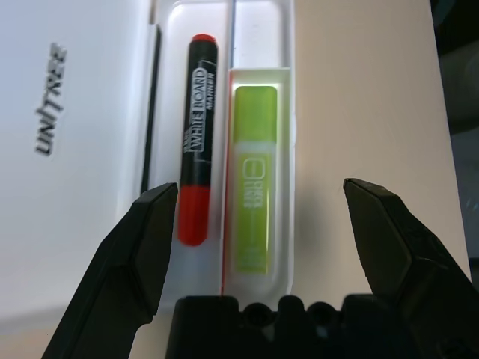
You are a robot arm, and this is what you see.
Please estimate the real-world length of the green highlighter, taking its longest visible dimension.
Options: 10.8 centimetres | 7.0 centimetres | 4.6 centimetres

10.8 centimetres

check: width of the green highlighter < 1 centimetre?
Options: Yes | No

No

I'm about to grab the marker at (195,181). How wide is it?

1.6 centimetres.

